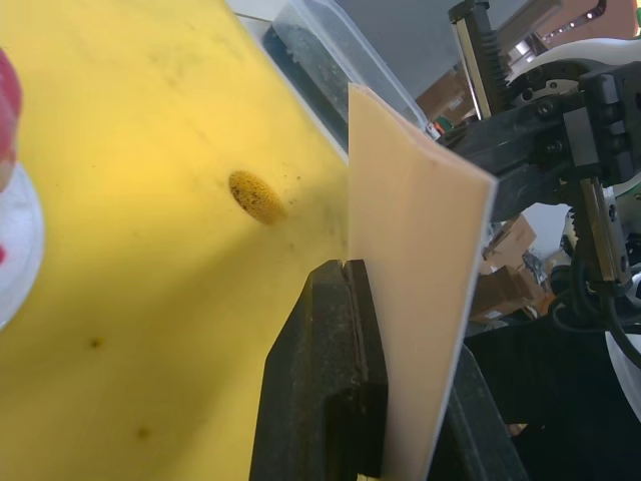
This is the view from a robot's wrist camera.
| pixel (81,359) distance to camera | 13.6cm |
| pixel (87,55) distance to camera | 21.2cm |
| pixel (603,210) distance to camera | 12.8cm |
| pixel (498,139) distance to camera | 11.3cm |
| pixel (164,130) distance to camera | 22.5cm |
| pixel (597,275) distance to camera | 14.2cm |
